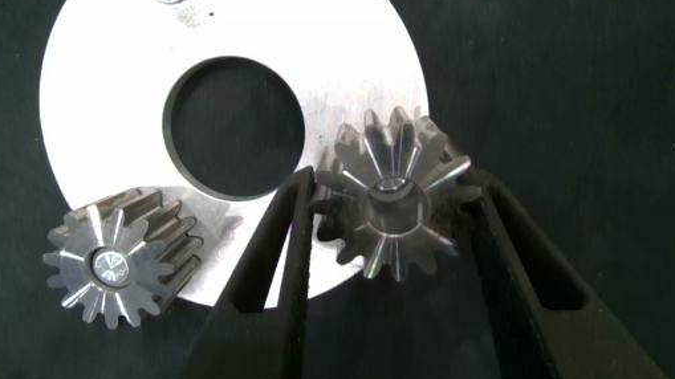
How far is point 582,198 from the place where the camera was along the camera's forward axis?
6.25 inches

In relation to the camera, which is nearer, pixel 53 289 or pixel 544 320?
pixel 544 320

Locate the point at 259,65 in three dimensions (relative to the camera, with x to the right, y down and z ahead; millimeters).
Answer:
(-28, -44, 154)

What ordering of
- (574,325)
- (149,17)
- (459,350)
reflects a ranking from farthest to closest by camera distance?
(459,350)
(149,17)
(574,325)

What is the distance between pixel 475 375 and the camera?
177 mm

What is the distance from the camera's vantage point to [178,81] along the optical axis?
6.02 inches

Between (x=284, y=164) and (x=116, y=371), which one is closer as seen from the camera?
(x=284, y=164)

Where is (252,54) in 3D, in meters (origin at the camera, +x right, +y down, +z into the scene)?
(-0.029, -0.046, 0.148)

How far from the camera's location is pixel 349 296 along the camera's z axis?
0.563ft

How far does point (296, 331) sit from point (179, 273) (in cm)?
8.4

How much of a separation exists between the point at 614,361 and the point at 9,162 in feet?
0.65

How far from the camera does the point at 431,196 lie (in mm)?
102

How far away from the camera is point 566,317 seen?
7.2 centimetres

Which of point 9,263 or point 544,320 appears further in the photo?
point 9,263

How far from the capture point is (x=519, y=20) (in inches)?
5.83

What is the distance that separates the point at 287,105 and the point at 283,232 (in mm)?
72

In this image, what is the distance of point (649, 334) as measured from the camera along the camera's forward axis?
6.67 inches

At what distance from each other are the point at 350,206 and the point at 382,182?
10 millimetres

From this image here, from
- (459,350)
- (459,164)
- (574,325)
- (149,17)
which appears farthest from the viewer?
(459,350)

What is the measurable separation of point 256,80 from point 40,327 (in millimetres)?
139

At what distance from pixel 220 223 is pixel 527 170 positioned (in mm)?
115

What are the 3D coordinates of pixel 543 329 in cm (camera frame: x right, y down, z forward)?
(3.5, 2.4, 7.1)

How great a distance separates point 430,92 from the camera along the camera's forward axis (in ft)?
0.51
